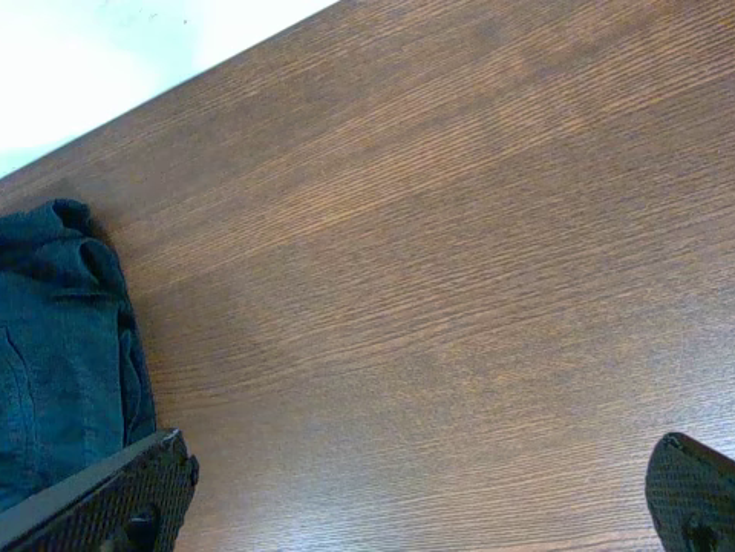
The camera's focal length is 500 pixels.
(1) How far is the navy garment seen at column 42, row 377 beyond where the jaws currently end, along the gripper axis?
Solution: Around 22.5 centimeters.
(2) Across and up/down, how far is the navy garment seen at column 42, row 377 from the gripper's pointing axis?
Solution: Left by 28.1 centimeters, down by 14.9 centimeters.
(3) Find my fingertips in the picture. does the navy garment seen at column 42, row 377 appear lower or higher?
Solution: Higher.
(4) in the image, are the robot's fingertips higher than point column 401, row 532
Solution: Yes.
